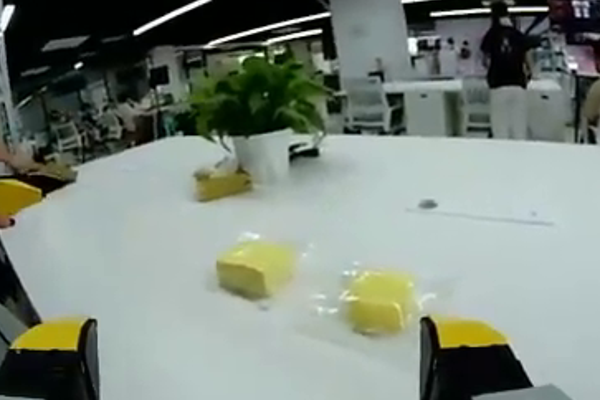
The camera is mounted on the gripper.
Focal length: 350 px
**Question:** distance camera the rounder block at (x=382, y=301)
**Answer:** 32.7 cm

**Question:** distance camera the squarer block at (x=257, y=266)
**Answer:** 42.9 cm

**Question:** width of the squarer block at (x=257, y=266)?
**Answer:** 10.4 cm

